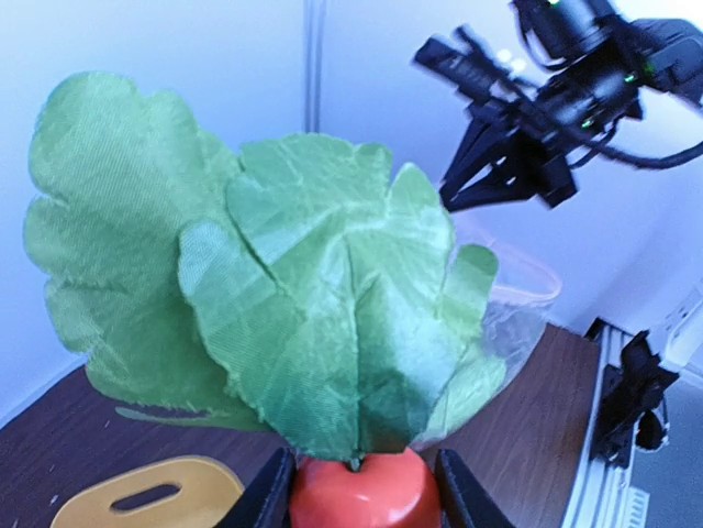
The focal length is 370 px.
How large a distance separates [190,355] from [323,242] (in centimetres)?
3.4

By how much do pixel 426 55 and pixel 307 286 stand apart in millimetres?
209

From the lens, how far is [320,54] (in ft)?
2.31

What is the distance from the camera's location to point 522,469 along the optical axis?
0.41 m

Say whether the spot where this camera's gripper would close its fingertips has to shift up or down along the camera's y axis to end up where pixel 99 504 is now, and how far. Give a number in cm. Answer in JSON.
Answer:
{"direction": "down", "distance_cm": 16.9}

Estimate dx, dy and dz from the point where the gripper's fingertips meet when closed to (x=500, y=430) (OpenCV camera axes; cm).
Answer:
(19.2, 16.1, 36.4)

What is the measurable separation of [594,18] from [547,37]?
46 millimetres

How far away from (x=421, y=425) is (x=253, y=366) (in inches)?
1.28

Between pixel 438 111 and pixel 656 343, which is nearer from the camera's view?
pixel 656 343

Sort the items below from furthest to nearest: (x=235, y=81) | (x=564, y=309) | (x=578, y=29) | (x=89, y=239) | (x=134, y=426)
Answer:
1. (x=564, y=309)
2. (x=235, y=81)
3. (x=134, y=426)
4. (x=578, y=29)
5. (x=89, y=239)

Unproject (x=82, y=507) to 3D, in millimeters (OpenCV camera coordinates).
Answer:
(-265, 222, 235)

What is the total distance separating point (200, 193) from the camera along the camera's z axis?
62mm

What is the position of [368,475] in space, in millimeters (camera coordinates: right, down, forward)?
(2, 44, 73)

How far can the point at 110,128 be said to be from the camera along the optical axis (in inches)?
2.07

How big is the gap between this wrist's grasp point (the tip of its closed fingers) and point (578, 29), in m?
0.30

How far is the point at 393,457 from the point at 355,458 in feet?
0.04

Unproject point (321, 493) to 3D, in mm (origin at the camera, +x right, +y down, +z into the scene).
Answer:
(-8, 46, 69)

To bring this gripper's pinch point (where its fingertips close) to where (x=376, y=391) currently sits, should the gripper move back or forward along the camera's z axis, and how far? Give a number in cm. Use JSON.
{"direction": "back", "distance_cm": 3.0}

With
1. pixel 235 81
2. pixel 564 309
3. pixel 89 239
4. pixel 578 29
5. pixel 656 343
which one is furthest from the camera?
pixel 564 309

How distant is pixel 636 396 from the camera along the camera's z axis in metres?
0.39

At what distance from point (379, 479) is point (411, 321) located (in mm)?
37

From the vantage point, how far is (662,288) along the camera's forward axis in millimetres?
537

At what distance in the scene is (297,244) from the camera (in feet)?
0.21

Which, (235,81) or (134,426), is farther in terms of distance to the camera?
(235,81)

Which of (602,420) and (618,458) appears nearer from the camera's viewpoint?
(618,458)

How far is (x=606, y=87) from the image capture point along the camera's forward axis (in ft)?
0.72

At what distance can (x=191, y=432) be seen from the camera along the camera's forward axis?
0.42 metres
